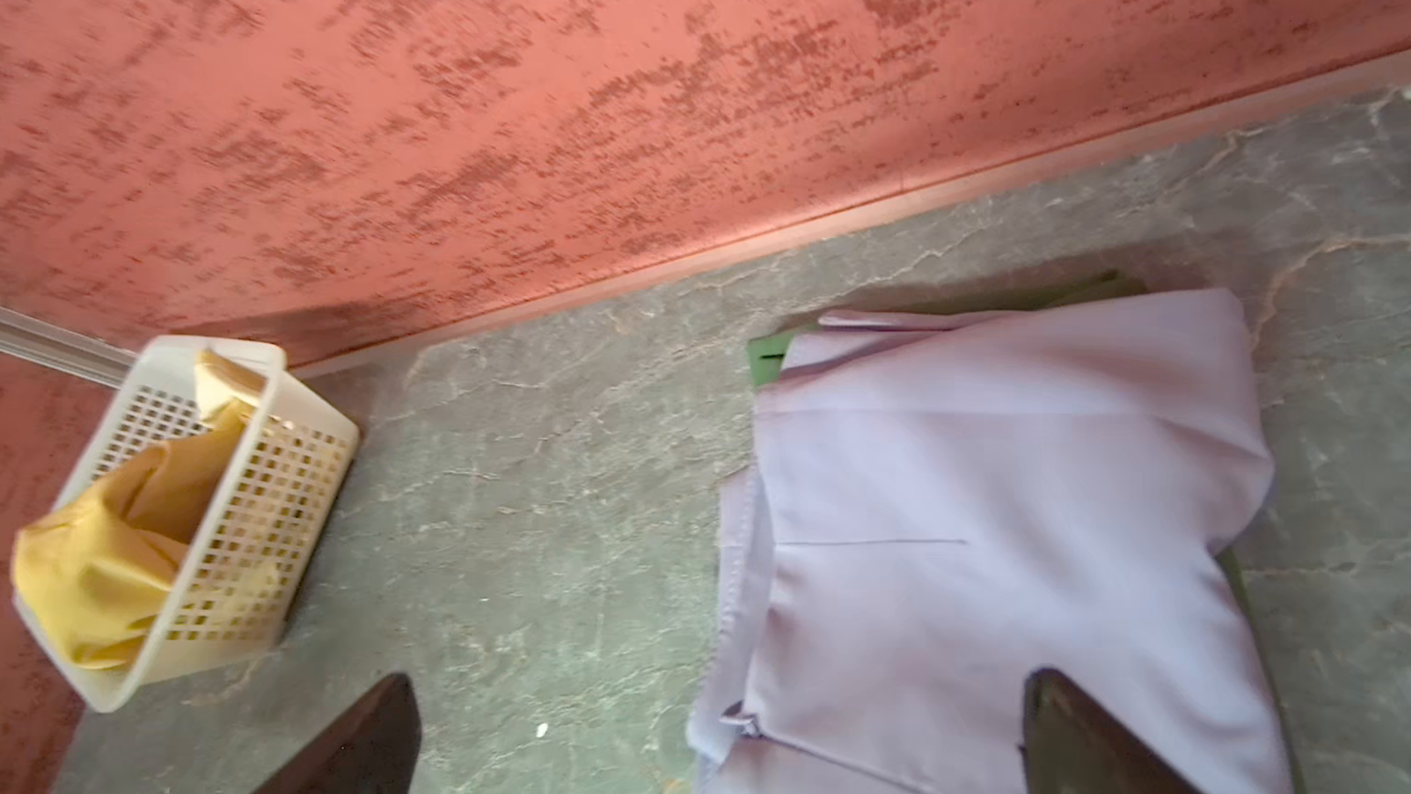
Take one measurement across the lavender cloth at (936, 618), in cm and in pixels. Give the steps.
Real span ~ 18.7 cm
Edges: (719, 634), (1232, 598)
Span in the image = sqrt((1232 - 719)**2 + (634 - 598)**2) = 514 px
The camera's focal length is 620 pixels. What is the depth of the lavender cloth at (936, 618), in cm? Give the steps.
Distance = focal length * real span / span in the image = 620 * 18.7 / 514 = 22.6 cm
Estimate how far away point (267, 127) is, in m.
0.385
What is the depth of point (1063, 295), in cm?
29.3
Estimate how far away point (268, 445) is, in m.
0.497
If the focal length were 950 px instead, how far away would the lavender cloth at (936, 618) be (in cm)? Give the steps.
Distance = focal length * real span / span in the image = 950 * 18.7 / 514 = 34.6 cm
